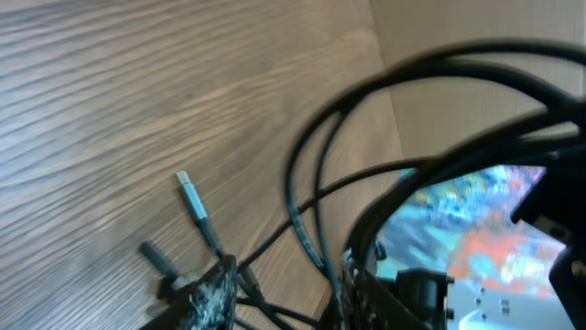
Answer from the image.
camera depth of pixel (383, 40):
32in
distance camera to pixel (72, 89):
8in
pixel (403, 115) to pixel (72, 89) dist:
33in
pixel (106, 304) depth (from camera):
9in
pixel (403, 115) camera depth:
35in
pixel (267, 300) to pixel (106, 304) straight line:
8in
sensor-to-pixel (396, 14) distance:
31in
